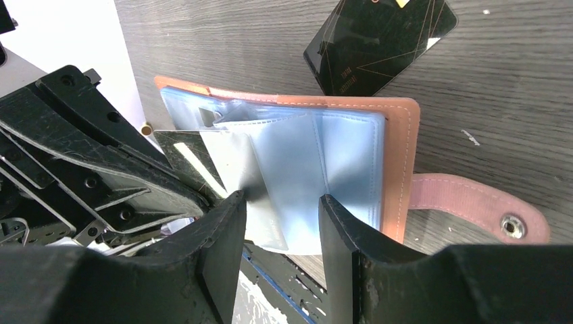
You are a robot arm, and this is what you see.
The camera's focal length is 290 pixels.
- approach-axis distance from the fingertips to the small salmon-tan leather-look card holder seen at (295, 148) (centimeters): 0.7
- axial distance tip to the dark credit card seen at (376, 33) (centimeters): 6.5
- the dark credit card seen at (376, 33) side relative to gripper (left/right): right
